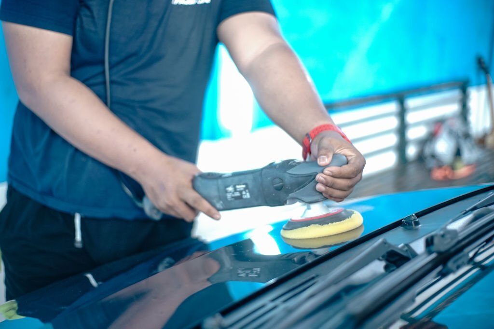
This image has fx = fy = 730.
What's the distance to the red wristband at (315, 133) from the camera position?
=> 1.41 metres
How wide is the car polisher at (280, 194) from the gripper's point of view?
=> 0.13 metres
